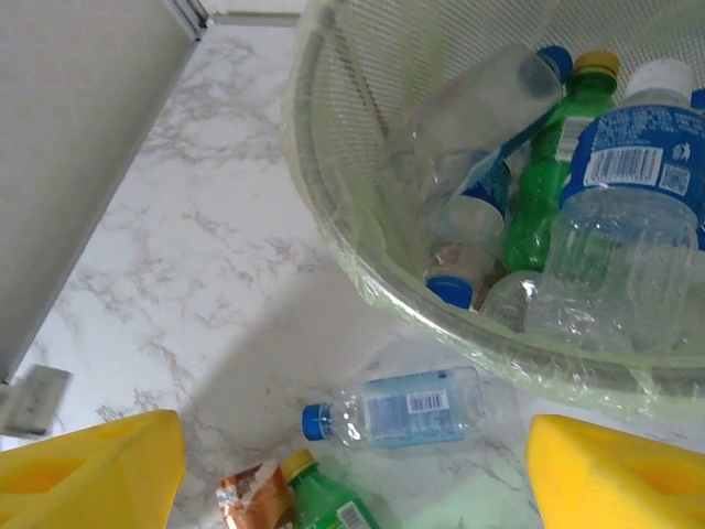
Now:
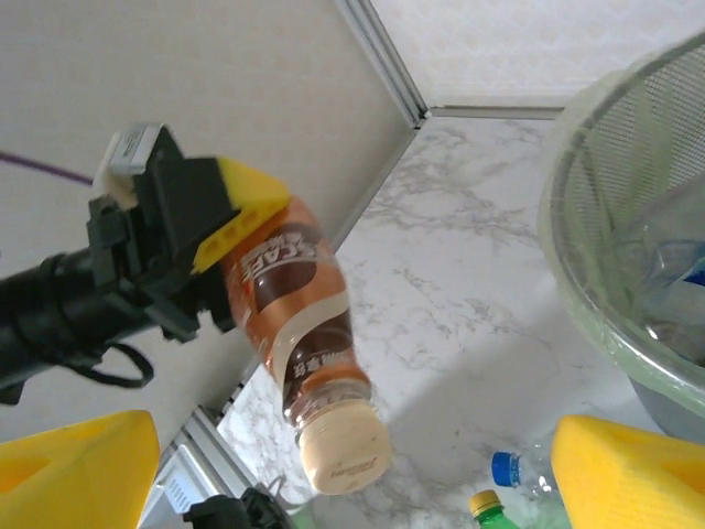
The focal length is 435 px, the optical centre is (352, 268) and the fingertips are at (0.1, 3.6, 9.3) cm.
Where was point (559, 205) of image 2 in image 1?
[303, 106]
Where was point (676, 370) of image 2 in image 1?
[439, 318]
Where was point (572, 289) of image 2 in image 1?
[320, 220]
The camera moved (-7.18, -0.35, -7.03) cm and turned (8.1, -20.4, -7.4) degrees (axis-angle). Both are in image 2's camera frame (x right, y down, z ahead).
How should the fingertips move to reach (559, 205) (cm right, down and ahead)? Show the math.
In image 1: (303, 106)
Lens distortion: small
With the camera's turn undone = (303, 106) rotated by (-8.1, 20.4, 7.4) degrees = (476, 175)
Parallax in x = 476 - 559 = -83 px
Pixels from centre = 476 - 352 = 124 px
Depth = (focal length * move right - pixels from centre * move ahead) / parallax = (435 * (-7.18) - 124 * (-7.03)) / (-83) = (-3123.3 - (-871.72)) / (-83) = -2251.58 / (-83) = 27.1 cm
Right of the camera = (x - centre x) * depth / focal length = (559 - 352) * 27.1 / 435 = 12.9 cm
Down from the camera = (y - centre y) * depth / focal length = (205 - 268) * 27.1 / 435 = -3.9 cm
Offset = (right, down, depth) - fingertips = (12.9, -3.9, 27.1) - (0.1, 3.6, 9.3) = (12.8, -7.5, 17.8) cm
Between the fingers? no
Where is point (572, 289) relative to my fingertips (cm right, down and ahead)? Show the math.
In image 1: (320, 220)
Lens distortion: small
With the camera's turn undone = (320, 220) rotated by (-8.1, 20.4, 7.4) degrees = (481, 288)
Parallax in x = 481 - 572 = -91 px
Pixels from centre = 481 - 352 = 129 px
Depth = (focal length * move right - pixels from centre * move ahead) / parallax = (435 * (-7.18) - 129 * (-7.03)) / (-91) = (-3123.3 - (-906.87)) / (-91) = -2216.43 / (-91) = 24.4 cm
Right of the camera = (x - centre x) * depth / focal length = (572 - 352) * 24.4 / 435 = 12.3 cm
Down from the camera = (y - centre y) * depth / focal length = (289 - 268) * 24.4 / 435 = 1.2 cm
Offset = (right, down, depth) - fingertips = (12.3, 1.2, 24.4) - (0.1, 3.6, 9.3) = (12.2, -2.4, 15.1) cm
Between the fingers? no
